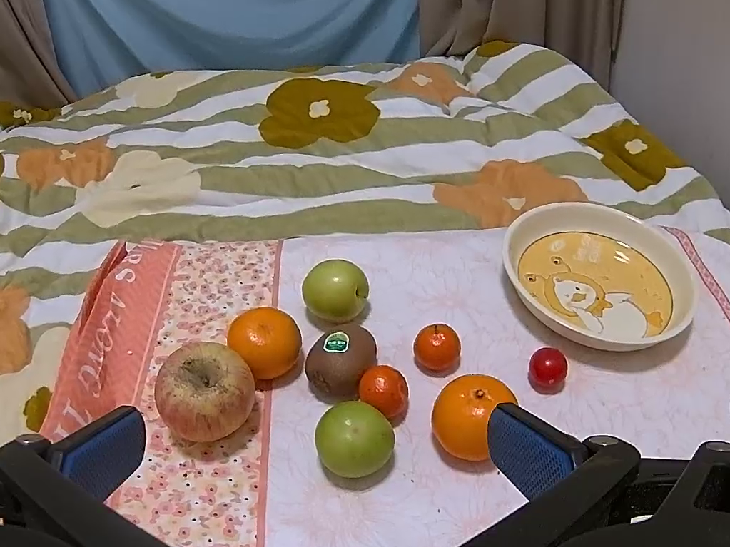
To stop the kiwi from being pushed sideways into the brownish apple, which side of the kiwi should a stopper go on, left or right, as the camera sees it?
(1) right
(2) left

(2) left

Splitting the photo down the middle, which half would be safe to throw away if the brownish apple is needed, right or left?
(1) left
(2) right

(2) right

